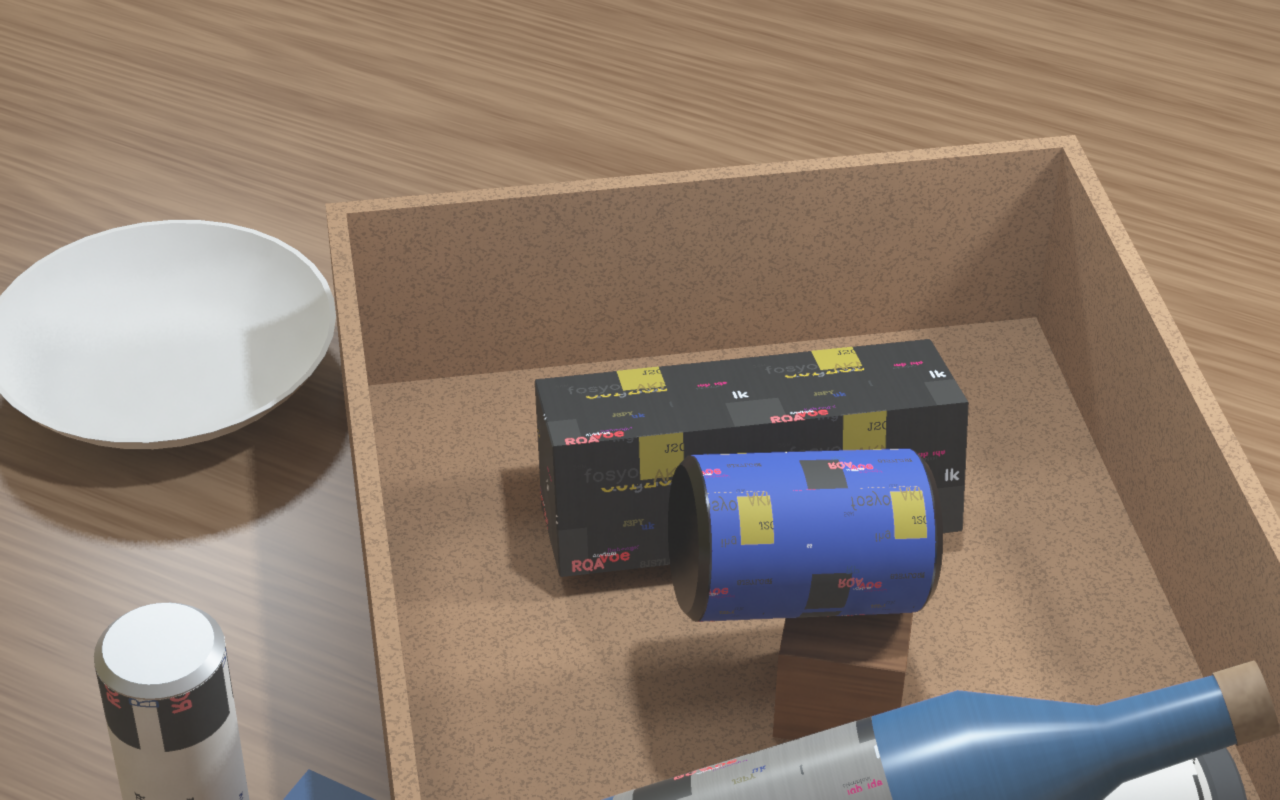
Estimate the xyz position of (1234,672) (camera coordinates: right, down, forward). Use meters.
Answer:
(0.234, 0.107, 0.931)

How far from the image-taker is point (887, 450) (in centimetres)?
106.4

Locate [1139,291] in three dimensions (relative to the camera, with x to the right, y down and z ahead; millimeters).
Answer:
(246, -54, 1166)

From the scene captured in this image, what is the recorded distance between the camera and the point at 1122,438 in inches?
47.71

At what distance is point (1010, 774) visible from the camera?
914 millimetres

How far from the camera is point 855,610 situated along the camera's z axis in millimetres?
1050

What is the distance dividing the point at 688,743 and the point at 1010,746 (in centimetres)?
21.8

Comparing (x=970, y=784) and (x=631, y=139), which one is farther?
(x=631, y=139)

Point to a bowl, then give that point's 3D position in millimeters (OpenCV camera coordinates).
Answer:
(162,333), at (-266, -37, 1315)

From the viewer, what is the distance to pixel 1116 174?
1.444m

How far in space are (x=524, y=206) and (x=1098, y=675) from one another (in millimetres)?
374

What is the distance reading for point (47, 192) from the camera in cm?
141.9

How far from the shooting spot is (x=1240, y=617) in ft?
3.535

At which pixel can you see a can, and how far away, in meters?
(804, 534), 1.024 meters

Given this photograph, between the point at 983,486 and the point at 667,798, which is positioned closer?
the point at 667,798

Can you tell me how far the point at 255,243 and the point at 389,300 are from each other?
12.2 cm

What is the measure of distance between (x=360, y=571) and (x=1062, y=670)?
349 mm

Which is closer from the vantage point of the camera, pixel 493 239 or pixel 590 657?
pixel 590 657

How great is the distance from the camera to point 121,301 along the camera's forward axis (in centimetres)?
132.7
